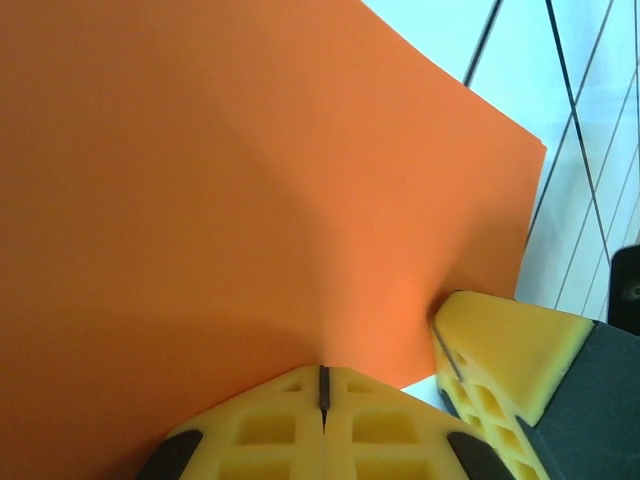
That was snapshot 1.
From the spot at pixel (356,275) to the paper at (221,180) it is 45 millimeters.
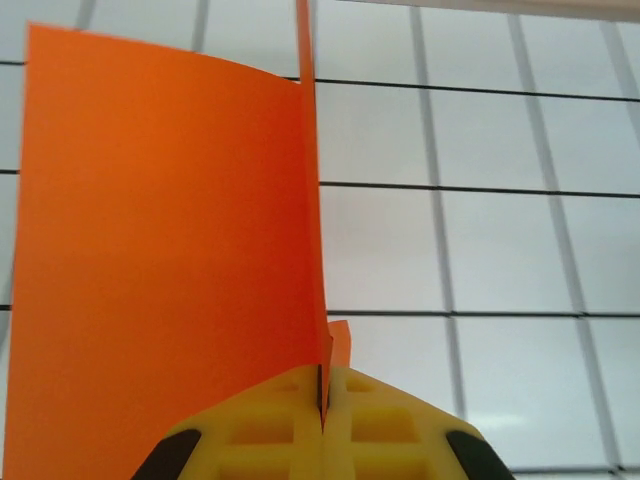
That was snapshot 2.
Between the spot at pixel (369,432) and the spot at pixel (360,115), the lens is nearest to the spot at pixel (369,432).
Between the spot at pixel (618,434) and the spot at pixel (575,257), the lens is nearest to the spot at pixel (618,434).
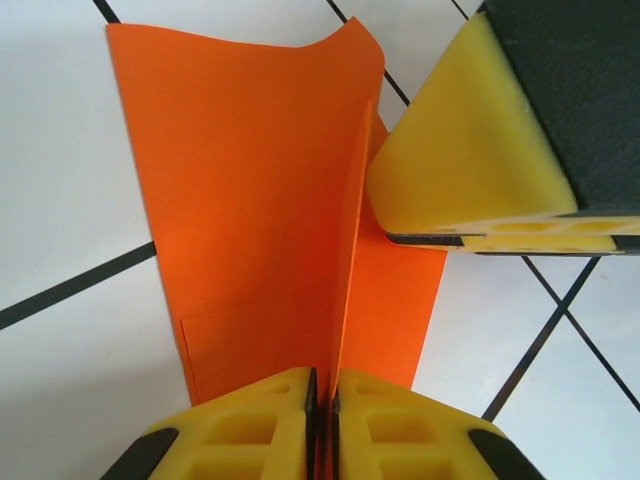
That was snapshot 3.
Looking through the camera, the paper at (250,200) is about 122 millimeters away.
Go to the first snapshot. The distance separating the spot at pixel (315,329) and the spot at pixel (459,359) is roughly 55 millimeters.
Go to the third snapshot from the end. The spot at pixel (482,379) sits 112 millimeters from the camera.
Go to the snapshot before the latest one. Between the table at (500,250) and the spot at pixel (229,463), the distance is 287 millimeters.
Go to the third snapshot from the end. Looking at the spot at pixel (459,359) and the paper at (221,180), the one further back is the spot at pixel (459,359).
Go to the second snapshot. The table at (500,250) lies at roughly 300 millimeters from the camera.
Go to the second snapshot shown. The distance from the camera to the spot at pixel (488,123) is 341 millimeters.
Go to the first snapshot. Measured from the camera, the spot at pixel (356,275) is 98 millimeters away.
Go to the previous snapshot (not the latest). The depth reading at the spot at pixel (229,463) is 59 millimeters.
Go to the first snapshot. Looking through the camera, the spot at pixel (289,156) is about 76 millimeters away.
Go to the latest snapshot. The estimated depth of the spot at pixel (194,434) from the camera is 63 millimeters.
